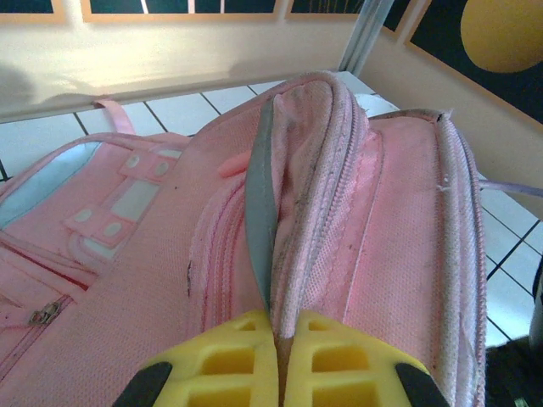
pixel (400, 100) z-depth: 772 mm
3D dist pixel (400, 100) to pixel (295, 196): 773 mm
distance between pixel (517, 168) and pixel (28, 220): 769 mm
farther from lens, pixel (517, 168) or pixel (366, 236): pixel (517, 168)
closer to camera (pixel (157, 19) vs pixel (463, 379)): pixel (463, 379)
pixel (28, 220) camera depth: 288 mm
